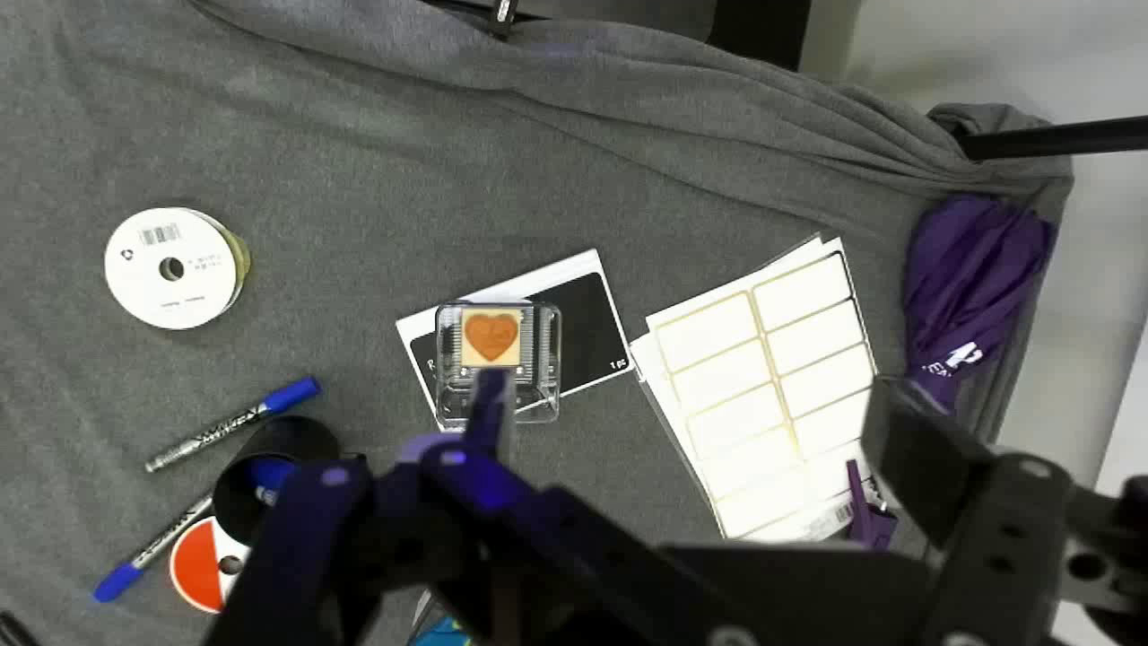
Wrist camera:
Check whether the width of the orange heart is under 0.018 m. Answer yes or no.
=> No
For this image, determine the depth of the black cup.
=> ~0.538 m
